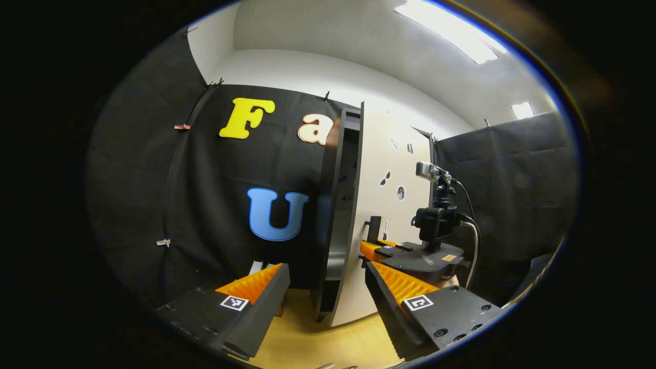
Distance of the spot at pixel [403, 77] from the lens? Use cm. ~143.7 cm
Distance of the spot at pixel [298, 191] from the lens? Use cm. ~87.0 cm
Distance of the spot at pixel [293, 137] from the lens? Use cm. ~88.6 cm
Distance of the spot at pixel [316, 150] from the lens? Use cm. ~92.1 cm
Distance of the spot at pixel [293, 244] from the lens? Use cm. ~83.8 cm
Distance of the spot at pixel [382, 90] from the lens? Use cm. ~128.2 cm
